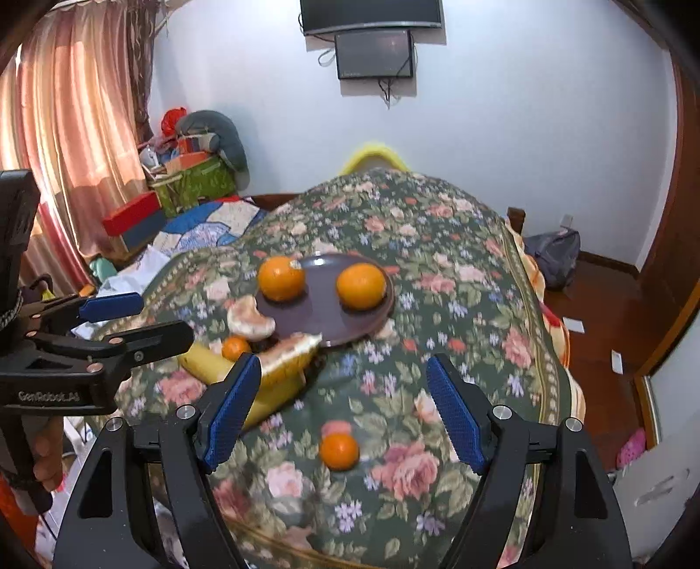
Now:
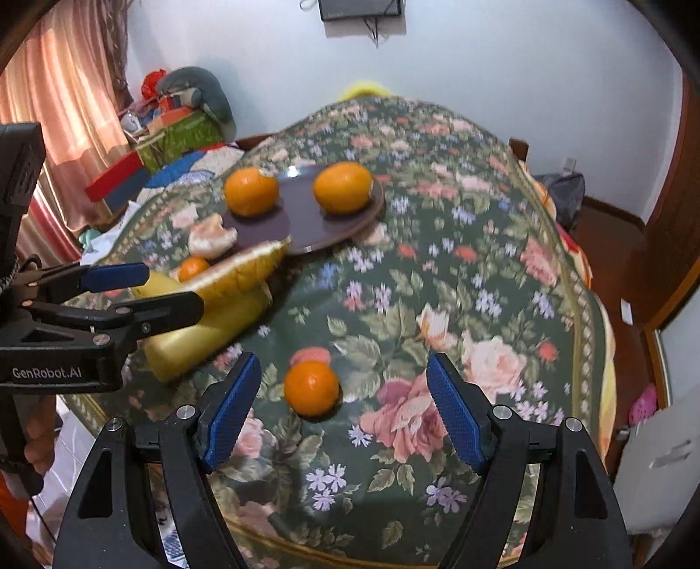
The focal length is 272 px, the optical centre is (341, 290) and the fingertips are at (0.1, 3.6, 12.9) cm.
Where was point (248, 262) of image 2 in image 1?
[293, 359]
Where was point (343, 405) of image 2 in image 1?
[360, 462]
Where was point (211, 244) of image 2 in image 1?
[253, 331]
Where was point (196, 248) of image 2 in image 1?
[237, 330]
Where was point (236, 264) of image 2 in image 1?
[284, 359]
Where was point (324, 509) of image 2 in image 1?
[347, 530]
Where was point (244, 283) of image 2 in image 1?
[289, 374]
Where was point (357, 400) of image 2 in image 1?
[370, 459]
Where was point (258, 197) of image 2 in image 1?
[289, 288]
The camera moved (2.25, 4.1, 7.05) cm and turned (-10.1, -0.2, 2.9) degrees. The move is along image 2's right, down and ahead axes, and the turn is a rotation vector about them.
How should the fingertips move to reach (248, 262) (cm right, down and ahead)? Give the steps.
Same point in image 1: (293, 359)
Lens distortion: small
With the camera's turn undone = (293, 359) rotated by (10.1, 0.2, -2.9) degrees = (298, 312)
Parallax in x = 298 - 248 = 50 px
Pixels from centre = 298 - 341 = -43 px
Depth = (focal length * move right - pixels from centre * move ahead) / parallax = (272 * 2.25 - (-43) * 7.05) / 50 = (612 - (-303.15)) / 50 = 915.15 / 50 = 18.3 cm
Right of the camera ~ -6.6 cm
Down from the camera ~ -1.9 cm
Offset = (right, down, depth) - fingertips = (-6.6, -1.9, 18.3) - (0.1, 3.6, 12.9) = (-6.7, -5.5, 5.4) cm
Would closing now pinch that exact spot? no
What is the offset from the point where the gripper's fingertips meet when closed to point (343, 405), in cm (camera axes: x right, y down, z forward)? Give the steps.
Same point in image 1: (360, 462)
Lens distortion: too large to triangulate
Estimated depth ~ 15.6 cm
Right of the camera ~ 0.1 cm
Down from the camera ~ 7.1 cm
Offset = (right, down, depth) - fingertips = (0.1, 7.1, 15.6) - (0.1, 3.6, 12.9) = (0.0, 3.5, 2.7) cm
Would closing now pinch that exact spot? no
